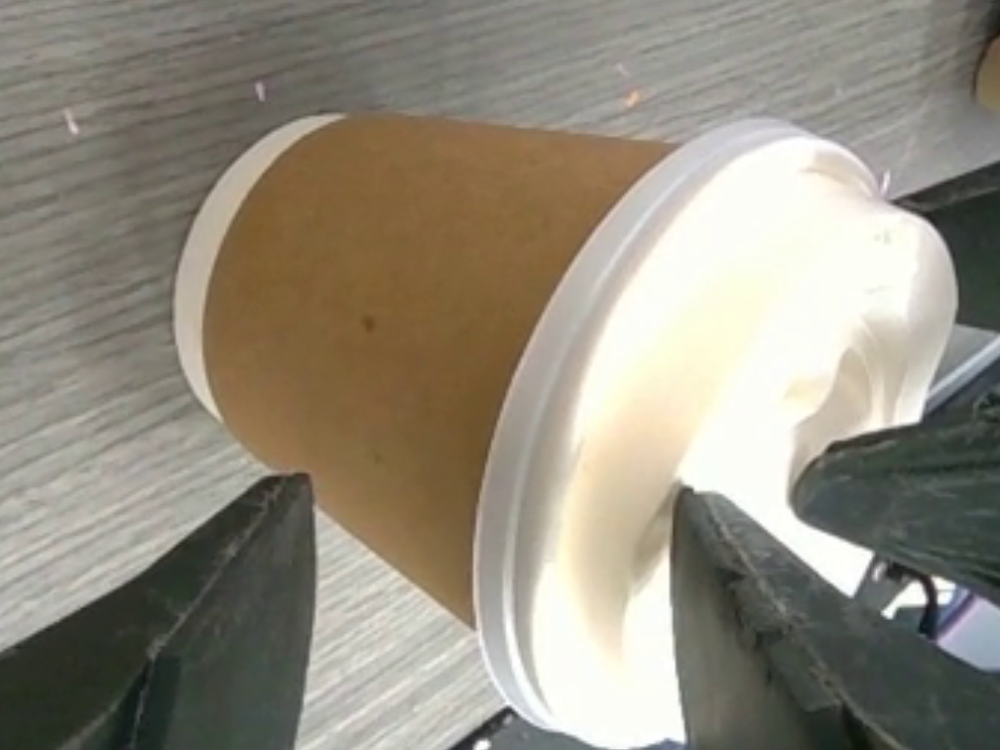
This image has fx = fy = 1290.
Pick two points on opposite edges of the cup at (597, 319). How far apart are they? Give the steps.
Physical size ≈ 7.9 cm
Opposite edges: (373, 549), (787, 126)
Size in pixels = √((787 - 373)² + (549 - 126)²) = 592 px
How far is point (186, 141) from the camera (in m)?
0.204
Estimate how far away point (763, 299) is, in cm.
15.0
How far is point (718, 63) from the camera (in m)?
0.313
